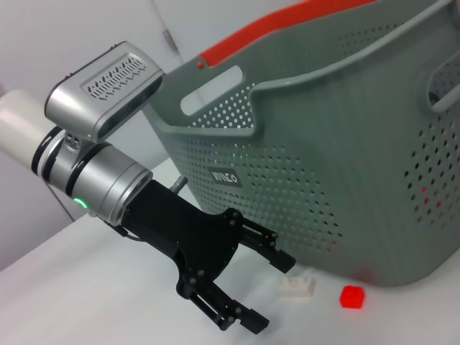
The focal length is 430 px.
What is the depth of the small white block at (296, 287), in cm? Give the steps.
Actual size ~ 3.4 cm
Edge pixels: (280, 287), (315, 287)
Apparent size = 315 - 280 = 35 px
Distance = focal length * actual size / apparent size = 430 * 3.4 / 35 = 41.8 cm
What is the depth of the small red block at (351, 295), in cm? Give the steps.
Actual size ~ 1.8 cm
Edge pixels: (351, 308), (352, 286)
Apparent size = sqrt((352 - 351)**2 + (308 - 286)**2) = 22 px
Distance = focal length * actual size / apparent size = 430 * 1.8 / 22 = 35.2 cm
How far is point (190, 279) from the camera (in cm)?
33.5
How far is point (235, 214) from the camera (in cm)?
37.9
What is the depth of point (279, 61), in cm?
62.0
